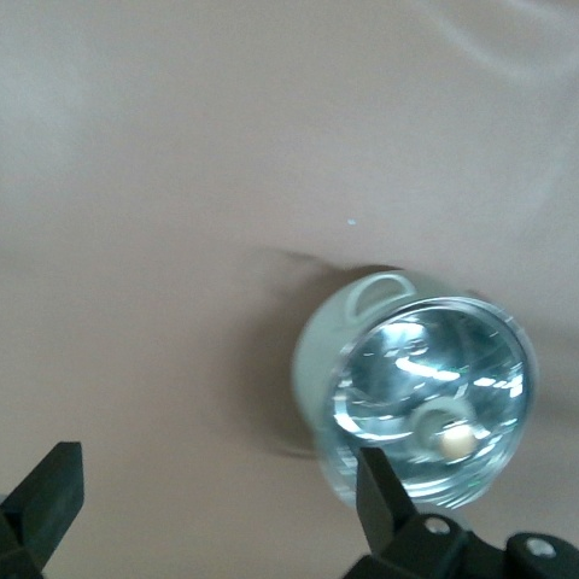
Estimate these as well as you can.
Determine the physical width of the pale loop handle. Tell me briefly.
Around 3.5 cm across.
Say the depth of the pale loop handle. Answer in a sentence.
It's roughly 47.2 cm from the lens.
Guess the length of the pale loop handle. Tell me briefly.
Roughly 7.3 cm at its longest.
